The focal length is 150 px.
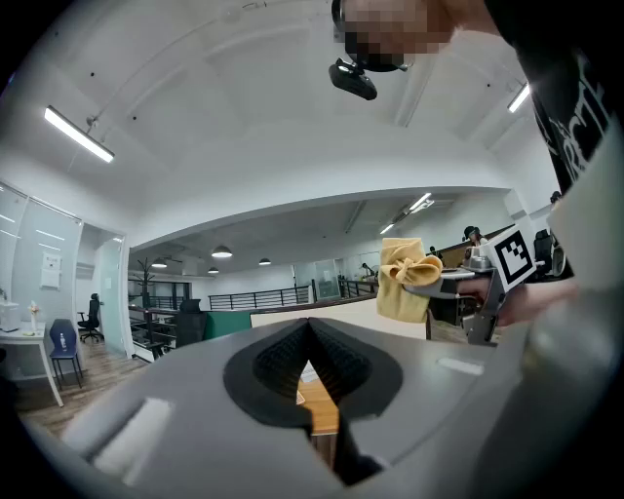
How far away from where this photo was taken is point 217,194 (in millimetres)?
1821

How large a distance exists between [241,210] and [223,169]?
2.768ft

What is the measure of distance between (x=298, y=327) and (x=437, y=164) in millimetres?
3300

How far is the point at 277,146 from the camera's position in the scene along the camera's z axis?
191.2 cm

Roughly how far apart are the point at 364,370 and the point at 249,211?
1.99 meters

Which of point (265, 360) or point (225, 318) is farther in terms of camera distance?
point (225, 318)

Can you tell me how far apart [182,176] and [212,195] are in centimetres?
89.9

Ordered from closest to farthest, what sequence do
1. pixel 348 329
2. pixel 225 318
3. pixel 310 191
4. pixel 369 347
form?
pixel 369 347, pixel 348 329, pixel 225 318, pixel 310 191

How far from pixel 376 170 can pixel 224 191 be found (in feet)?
7.28

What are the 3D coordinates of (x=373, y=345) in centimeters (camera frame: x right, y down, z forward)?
(3.1, 4.9, 6.4)

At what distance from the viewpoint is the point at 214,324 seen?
1.37 meters

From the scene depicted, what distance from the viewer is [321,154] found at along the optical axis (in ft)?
6.24

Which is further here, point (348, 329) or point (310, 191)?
point (310, 191)

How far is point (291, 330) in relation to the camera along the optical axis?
8.9 cm

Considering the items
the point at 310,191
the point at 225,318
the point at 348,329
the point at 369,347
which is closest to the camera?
the point at 369,347

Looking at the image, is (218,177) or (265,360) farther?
(218,177)

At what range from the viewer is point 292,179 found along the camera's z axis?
6.075 ft

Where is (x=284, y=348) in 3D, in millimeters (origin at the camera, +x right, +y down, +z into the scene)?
(-17, 61, 79)

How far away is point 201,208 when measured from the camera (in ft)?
5.88

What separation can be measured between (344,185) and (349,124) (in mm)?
1157

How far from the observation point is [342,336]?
0.08 m

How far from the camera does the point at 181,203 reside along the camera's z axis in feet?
5.96

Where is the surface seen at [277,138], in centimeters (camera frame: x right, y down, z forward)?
(-54.3, -170.4, 192.1)
